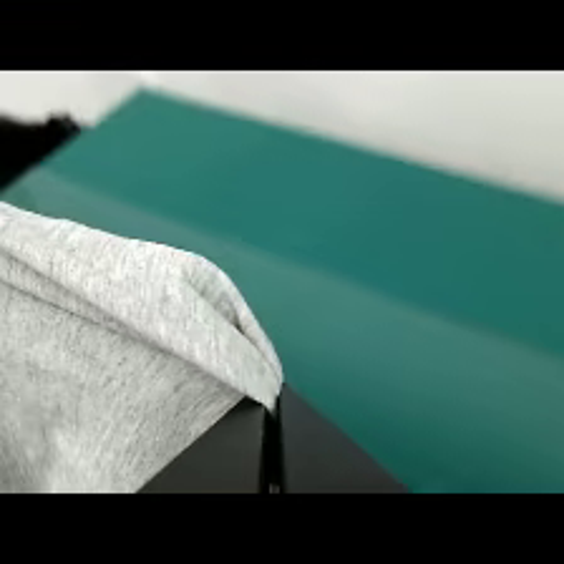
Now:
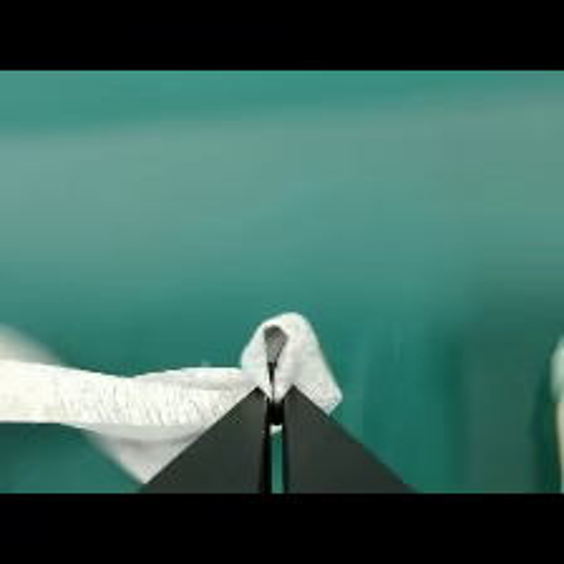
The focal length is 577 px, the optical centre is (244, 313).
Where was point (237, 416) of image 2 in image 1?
on the gripper
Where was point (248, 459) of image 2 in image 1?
on the gripper
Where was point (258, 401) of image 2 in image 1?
on the gripper
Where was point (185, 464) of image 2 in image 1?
on the gripper
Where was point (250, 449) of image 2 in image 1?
on the gripper
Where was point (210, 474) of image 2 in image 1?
on the gripper
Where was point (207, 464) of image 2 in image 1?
on the gripper
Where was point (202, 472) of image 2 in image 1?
on the gripper
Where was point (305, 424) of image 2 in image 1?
on the gripper
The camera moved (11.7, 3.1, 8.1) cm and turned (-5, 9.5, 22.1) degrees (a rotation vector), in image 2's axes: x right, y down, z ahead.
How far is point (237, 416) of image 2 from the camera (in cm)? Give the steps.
In image 1: it moves with the camera, so can't triangulate
Depth ≈ 14.0 cm
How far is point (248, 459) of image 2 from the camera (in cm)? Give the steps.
In image 1: it moves with the camera, so can't triangulate
Depth ≈ 11.9 cm
